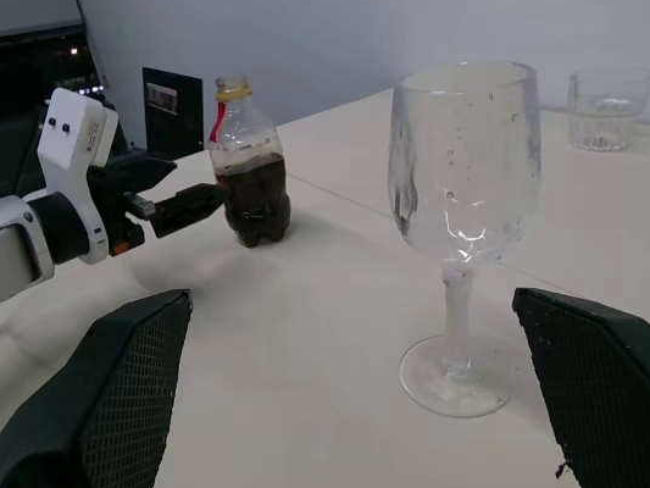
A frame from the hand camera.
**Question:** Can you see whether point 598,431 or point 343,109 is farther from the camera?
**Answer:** point 343,109

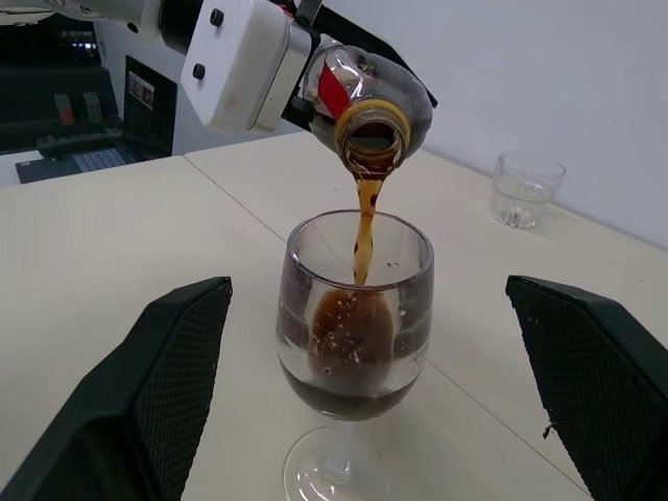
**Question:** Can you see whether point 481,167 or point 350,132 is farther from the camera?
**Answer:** point 481,167

